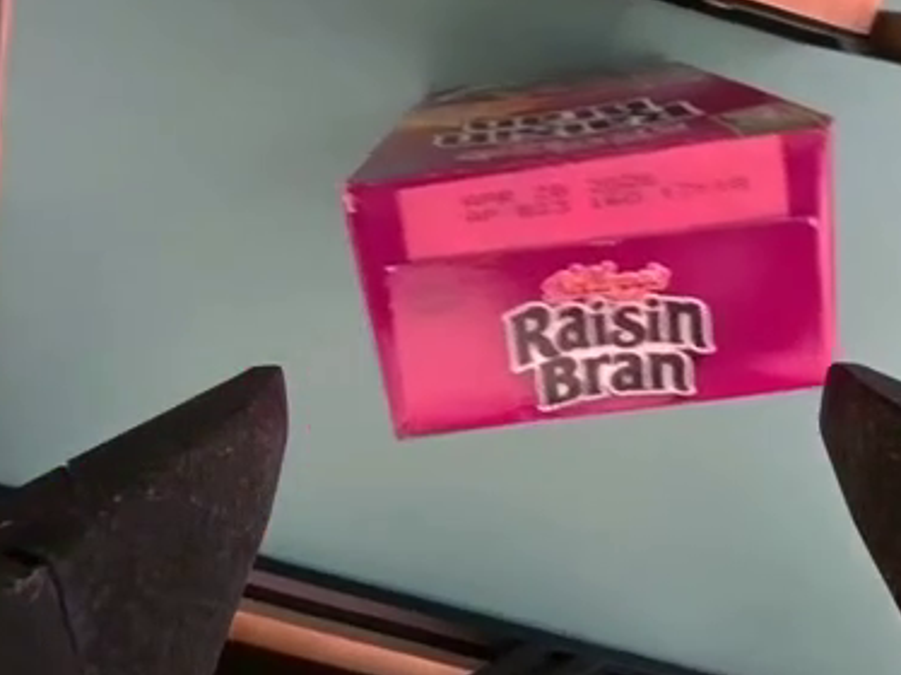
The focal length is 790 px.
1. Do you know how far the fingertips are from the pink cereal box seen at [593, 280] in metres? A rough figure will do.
0.02 m.
